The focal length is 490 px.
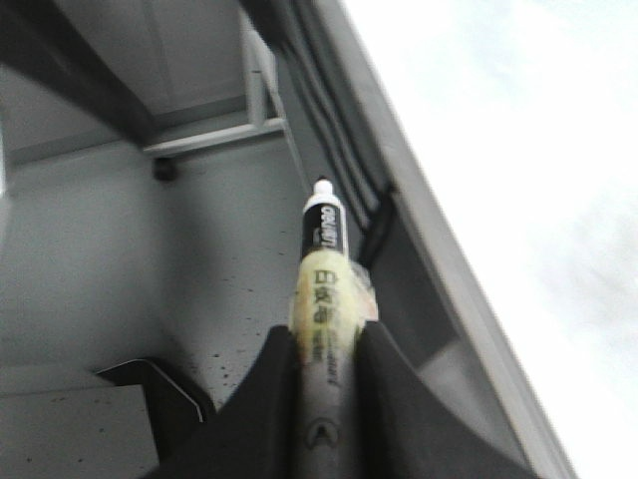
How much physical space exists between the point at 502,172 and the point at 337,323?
18.9cm

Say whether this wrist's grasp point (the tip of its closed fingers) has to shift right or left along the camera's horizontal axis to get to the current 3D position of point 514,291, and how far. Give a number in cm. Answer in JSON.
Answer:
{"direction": "right", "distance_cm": 10.1}

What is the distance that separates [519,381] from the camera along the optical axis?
0.254 metres

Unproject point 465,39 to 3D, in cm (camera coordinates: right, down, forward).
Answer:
(8.4, -11.2, 29.1)

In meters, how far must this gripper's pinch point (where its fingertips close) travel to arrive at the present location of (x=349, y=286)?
0.022

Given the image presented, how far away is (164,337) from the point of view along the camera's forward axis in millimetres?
1083

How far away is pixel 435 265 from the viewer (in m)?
0.290

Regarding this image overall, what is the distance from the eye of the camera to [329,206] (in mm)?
163

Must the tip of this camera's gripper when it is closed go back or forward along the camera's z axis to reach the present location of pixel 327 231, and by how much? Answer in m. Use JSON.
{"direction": "forward", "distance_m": 0.032}

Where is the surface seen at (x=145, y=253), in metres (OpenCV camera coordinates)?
(-0.429, 0.060, 1.180)

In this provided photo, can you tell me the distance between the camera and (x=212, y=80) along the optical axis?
1.202 metres

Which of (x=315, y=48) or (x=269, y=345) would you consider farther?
(x=315, y=48)

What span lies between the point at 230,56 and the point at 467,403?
96.6 cm

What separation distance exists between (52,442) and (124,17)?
0.789m

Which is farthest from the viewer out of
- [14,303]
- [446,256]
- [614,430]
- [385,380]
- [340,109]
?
[14,303]

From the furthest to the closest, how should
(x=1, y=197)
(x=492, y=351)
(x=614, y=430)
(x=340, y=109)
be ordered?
(x=340, y=109), (x=1, y=197), (x=492, y=351), (x=614, y=430)

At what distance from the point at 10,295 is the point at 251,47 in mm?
772

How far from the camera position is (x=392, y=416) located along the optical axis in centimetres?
7.6

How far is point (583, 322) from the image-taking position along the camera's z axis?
236 millimetres

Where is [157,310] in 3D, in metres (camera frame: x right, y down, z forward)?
(-0.377, 0.185, 1.112)

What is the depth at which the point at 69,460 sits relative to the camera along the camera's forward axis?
0.591m

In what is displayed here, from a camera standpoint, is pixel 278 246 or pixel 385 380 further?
pixel 278 246

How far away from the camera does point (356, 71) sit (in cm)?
34.6

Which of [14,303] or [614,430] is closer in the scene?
[614,430]

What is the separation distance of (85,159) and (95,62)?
4.249 feet

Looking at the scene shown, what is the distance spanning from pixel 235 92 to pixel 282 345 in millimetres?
1227

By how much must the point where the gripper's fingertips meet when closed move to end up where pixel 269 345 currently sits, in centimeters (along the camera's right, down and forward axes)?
(-1.2, -0.7, -1.4)
